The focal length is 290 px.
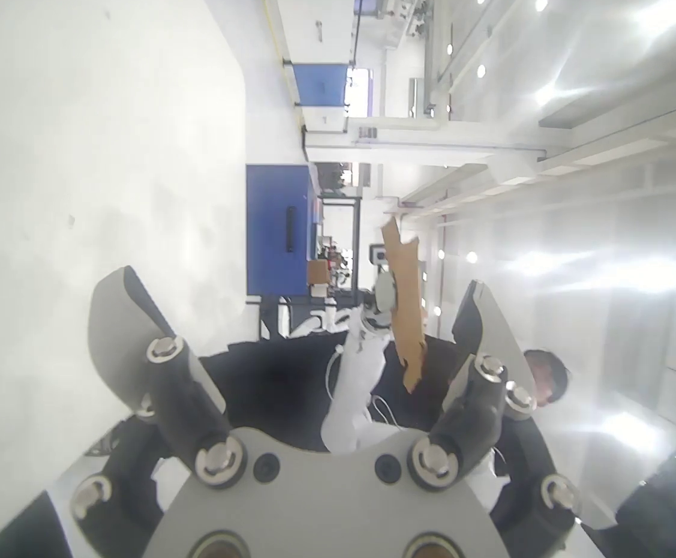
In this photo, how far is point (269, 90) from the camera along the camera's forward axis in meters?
3.563

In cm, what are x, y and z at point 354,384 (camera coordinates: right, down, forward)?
(3.7, 24.2, 66.9)

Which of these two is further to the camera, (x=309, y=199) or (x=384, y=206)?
(x=384, y=206)

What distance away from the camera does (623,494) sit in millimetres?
3819

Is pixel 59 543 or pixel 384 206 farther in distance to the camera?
pixel 384 206

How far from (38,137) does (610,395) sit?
6.180 metres

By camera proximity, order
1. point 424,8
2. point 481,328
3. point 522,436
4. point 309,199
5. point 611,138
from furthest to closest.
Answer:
1. point 424,8
2. point 611,138
3. point 309,199
4. point 481,328
5. point 522,436

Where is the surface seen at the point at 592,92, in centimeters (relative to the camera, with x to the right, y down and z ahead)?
(351.3, -256.4, 365.4)

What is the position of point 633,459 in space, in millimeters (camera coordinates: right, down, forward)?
(4167, 2562, 3791)

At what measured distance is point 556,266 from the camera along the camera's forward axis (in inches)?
200.51

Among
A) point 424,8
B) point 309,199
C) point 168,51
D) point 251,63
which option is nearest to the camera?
point 168,51

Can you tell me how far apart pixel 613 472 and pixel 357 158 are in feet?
23.195

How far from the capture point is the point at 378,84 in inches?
236.89

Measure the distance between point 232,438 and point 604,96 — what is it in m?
5.697

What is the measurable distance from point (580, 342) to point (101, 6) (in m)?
6.241

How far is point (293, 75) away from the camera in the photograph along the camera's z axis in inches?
173.98

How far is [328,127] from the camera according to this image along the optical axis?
6026mm

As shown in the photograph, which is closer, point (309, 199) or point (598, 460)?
point (309, 199)

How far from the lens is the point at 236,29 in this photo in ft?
7.691

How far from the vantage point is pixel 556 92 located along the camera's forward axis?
4.139 meters

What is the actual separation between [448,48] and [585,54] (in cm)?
281.0

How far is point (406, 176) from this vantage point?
739.3 cm

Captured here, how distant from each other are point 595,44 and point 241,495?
5.552m
